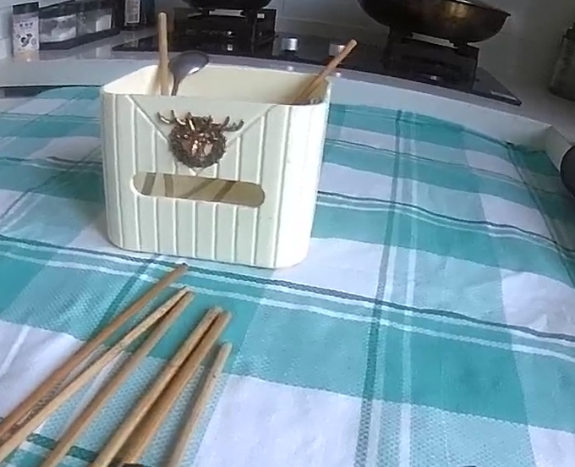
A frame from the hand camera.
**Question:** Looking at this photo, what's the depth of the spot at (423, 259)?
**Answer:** 41.2 centimetres.

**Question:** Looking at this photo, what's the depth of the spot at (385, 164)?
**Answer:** 60.9 centimetres.

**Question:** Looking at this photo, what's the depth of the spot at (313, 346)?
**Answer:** 31.0 centimetres.

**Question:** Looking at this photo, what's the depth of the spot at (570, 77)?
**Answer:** 108.3 centimetres.

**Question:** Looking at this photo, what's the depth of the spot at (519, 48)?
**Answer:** 118.9 centimetres.

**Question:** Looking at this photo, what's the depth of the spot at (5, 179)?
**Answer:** 50.1 centimetres.

